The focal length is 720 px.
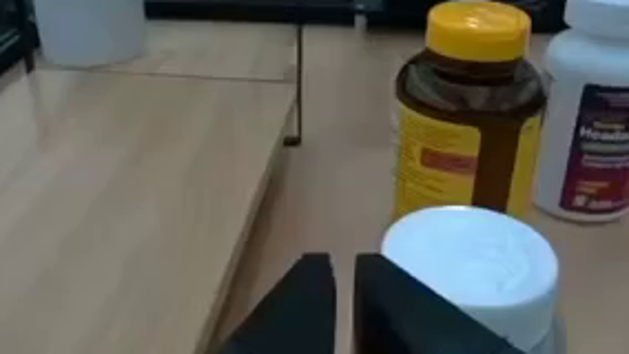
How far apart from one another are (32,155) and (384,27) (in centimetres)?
44.1

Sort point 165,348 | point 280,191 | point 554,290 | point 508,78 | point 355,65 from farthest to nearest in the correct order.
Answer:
1. point 355,65
2. point 280,191
3. point 508,78
4. point 165,348
5. point 554,290

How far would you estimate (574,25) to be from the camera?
1.305 feet

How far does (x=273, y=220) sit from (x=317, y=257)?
0.329 metres

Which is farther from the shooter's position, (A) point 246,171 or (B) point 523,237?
(A) point 246,171

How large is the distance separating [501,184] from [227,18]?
1.605ft

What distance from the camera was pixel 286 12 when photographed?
753 millimetres

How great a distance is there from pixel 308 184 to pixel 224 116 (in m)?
0.071

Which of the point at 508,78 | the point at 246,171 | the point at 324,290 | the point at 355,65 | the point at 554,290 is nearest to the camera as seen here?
the point at 324,290

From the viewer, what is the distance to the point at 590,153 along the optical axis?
40.6 cm

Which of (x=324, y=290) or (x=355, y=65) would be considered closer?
(x=324, y=290)

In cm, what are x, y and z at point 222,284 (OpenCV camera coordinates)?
(-3.9, 4.6, 30.5)

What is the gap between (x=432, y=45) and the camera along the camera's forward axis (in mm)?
339

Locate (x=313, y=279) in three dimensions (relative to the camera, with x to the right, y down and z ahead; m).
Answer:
(0.000, 0.013, 0.095)

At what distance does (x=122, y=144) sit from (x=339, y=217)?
13.6 centimetres

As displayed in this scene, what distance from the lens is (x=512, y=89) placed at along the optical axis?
33.2cm

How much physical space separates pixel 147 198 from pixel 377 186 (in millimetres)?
165

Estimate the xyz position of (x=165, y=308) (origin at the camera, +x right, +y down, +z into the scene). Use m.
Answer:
(-0.061, 0.053, 0.288)

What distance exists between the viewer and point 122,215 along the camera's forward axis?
0.346m

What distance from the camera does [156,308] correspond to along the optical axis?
28.8 centimetres

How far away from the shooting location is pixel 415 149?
345 millimetres

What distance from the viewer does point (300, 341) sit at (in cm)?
7.5
